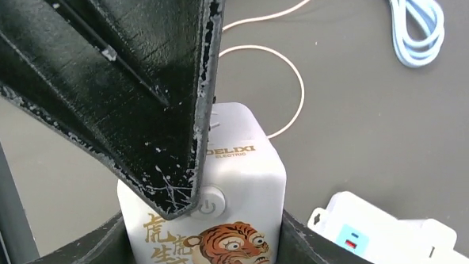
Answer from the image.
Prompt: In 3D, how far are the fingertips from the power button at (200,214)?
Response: ~4.8 centimetres

